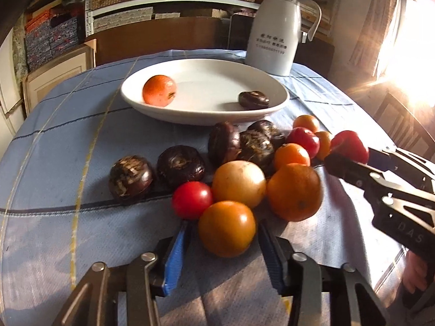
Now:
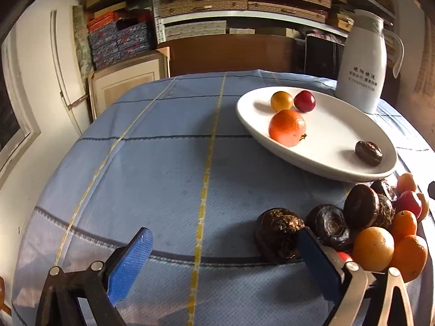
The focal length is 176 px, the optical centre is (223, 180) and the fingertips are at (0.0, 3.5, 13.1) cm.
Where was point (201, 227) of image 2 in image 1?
[82, 182]
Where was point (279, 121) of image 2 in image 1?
[148, 86]
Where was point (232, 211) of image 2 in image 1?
[106, 166]
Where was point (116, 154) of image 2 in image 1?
[36, 144]
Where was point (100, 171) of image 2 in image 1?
[25, 161]
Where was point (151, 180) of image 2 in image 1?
[56, 157]
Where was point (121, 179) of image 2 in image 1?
[38, 162]
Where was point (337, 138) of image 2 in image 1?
[222, 93]
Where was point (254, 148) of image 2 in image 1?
[136, 114]
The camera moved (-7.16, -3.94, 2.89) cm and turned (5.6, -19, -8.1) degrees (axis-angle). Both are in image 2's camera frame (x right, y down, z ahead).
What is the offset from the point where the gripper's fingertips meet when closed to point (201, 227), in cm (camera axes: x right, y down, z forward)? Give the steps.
Same point in image 1: (82, 182)
Lens distortion: too large to triangulate
Depth ≈ 14.6 cm
Right of the camera ≈ -2.0 cm
Down from the camera ≈ 4.0 cm
From the fingertips = (right, down, depth) - fingertips = (-2.0, 4.0, 14.6) - (0.0, 3.5, 13.1) = (-2.0, 0.5, 1.5) cm
If I closed now, would that point be between the fingertips? maybe
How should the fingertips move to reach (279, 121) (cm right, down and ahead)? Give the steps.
Same point in image 1: (148, 86)
Lens distortion: too large to triangulate
Depth ≈ 17.2 cm
Right of the camera ≈ 5.9 cm
Down from the camera ≈ -6.3 cm
From the fingertips = (right, down, depth) - fingertips = (5.9, -6.3, 17.2) - (0.0, 3.5, 13.1) = (5.9, -9.8, 4.1) cm
If I closed now, would that point be between the fingertips? no
